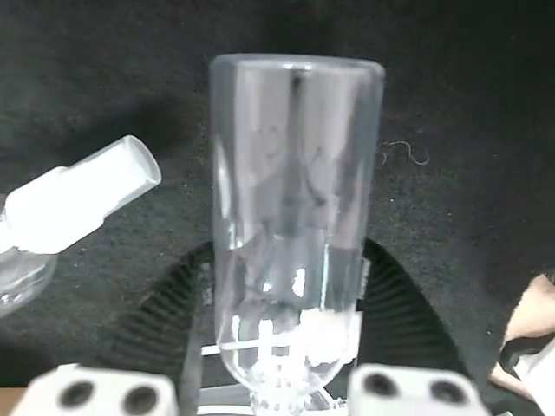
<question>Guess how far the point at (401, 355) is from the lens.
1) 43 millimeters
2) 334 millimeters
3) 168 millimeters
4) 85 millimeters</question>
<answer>4) 85 millimeters</answer>
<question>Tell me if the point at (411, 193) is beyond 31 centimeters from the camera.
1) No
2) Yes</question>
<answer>1) No</answer>
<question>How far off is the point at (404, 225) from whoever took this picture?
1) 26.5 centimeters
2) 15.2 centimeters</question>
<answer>2) 15.2 centimeters</answer>
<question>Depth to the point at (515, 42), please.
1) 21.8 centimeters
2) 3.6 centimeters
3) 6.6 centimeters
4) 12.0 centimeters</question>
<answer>4) 12.0 centimeters</answer>
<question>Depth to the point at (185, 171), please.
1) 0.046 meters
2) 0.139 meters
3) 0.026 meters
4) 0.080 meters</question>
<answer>2) 0.139 meters</answer>
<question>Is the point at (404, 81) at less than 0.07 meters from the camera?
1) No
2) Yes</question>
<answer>1) No</answer>
